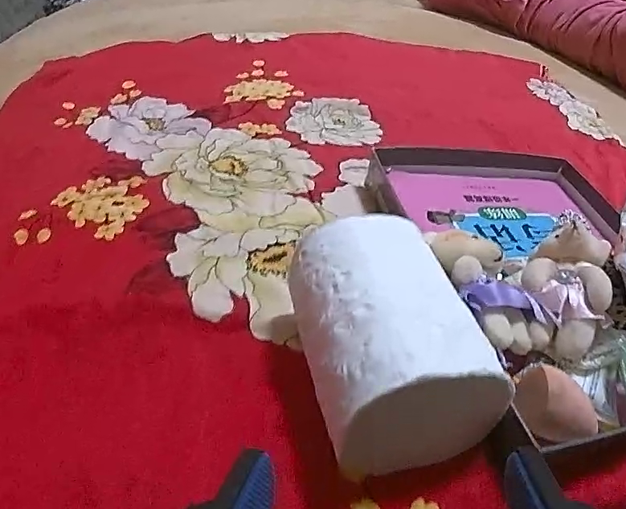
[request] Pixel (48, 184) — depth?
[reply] 16.8 inches
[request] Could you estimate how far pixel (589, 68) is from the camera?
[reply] 37.2 inches
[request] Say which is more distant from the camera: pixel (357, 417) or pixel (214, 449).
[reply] pixel (214, 449)
